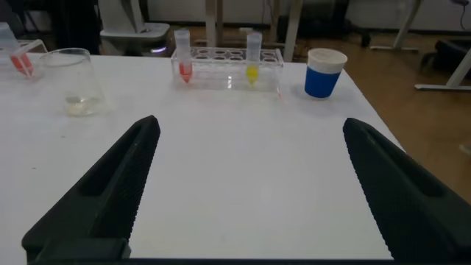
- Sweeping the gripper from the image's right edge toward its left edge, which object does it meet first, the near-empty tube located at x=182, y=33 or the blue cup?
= the blue cup
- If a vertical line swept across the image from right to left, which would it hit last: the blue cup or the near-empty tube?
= the near-empty tube
